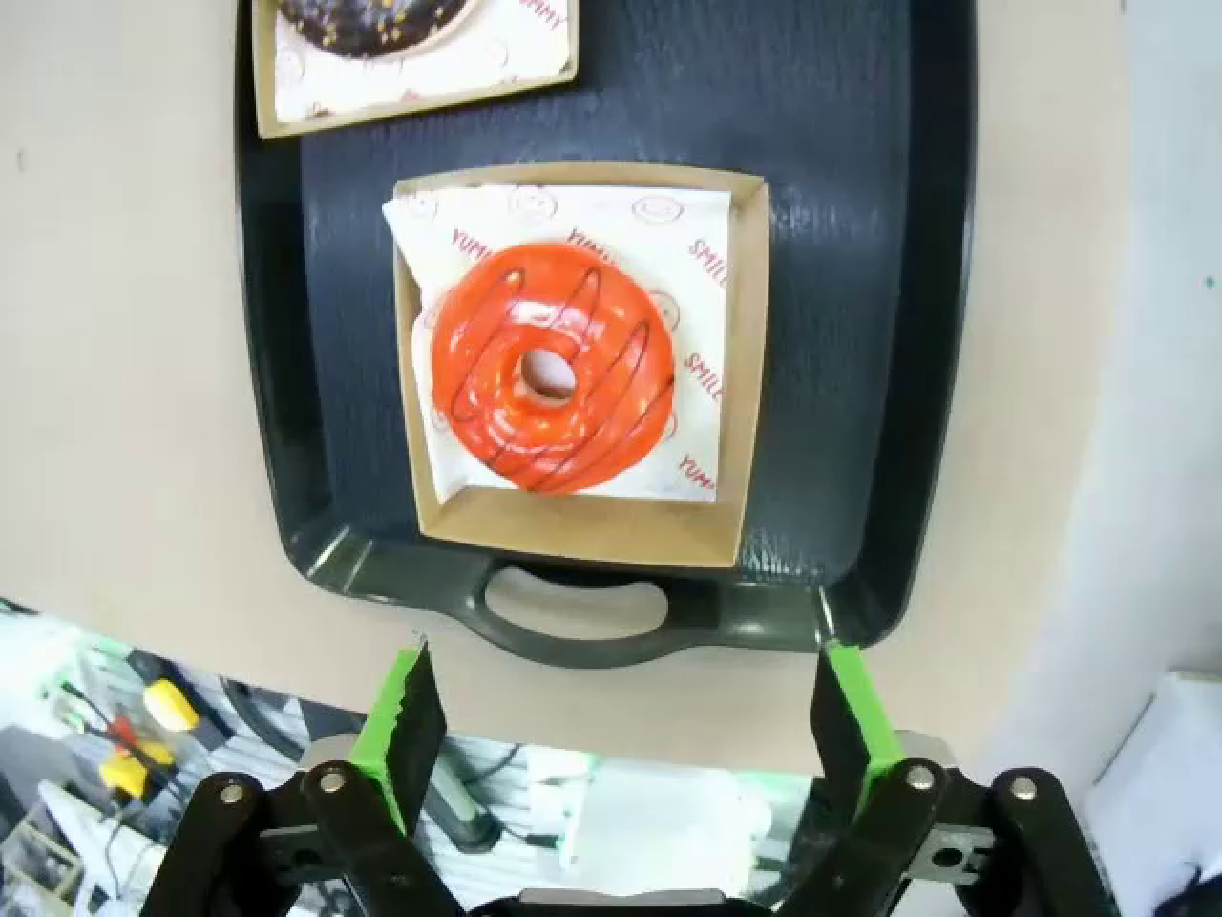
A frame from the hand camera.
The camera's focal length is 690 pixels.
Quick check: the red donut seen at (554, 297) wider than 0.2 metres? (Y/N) N
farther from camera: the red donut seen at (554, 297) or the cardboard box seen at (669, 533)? My answer is the cardboard box.
